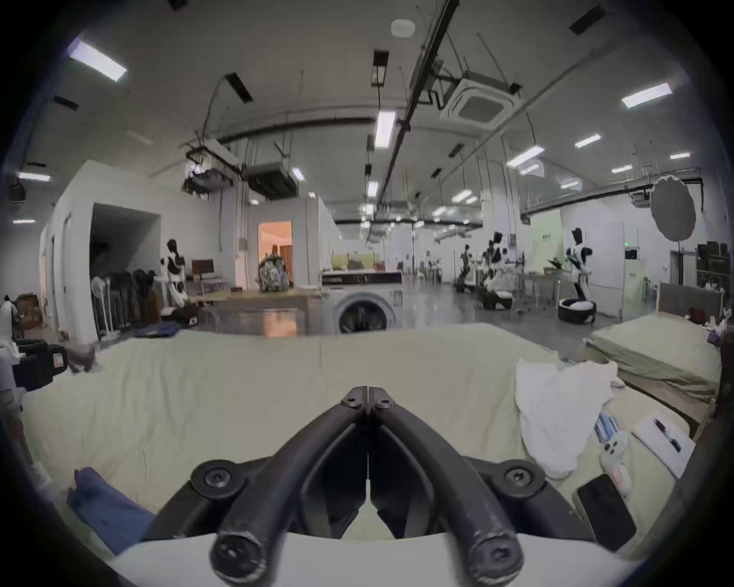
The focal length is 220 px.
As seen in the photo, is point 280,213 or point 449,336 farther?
point 280,213

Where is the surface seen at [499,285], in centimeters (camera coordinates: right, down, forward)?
(274.2, -16.4, 395.3)

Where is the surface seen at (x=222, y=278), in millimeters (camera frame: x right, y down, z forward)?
(-4006, -423, 5184)

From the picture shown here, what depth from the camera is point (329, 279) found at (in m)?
1.485

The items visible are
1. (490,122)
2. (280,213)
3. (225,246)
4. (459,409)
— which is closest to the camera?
(459,409)

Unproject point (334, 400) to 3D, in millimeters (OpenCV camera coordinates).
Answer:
(-78, 255, 475)

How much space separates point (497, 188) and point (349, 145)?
499.9 cm

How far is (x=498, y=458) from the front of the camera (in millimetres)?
251

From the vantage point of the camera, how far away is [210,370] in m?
0.567

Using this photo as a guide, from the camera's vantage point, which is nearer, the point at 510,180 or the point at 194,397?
the point at 194,397

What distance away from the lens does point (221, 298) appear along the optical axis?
1230mm

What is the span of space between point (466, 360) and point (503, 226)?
6.556 meters

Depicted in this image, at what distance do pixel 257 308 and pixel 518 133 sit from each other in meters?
7.745

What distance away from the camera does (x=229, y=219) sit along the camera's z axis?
16.982 feet

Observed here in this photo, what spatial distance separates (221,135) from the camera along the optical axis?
3931mm

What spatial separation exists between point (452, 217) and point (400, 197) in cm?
219.1

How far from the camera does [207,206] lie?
4.757 meters

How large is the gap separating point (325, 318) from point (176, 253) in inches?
131.93

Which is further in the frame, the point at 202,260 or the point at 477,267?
the point at 477,267

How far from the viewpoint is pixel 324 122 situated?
3229 mm

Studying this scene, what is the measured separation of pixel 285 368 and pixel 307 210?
6.216 meters

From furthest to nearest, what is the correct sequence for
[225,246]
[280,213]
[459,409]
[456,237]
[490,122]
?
[456,237] > [280,213] > [225,246] > [490,122] > [459,409]

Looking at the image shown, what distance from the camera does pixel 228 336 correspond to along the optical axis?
92.9 centimetres
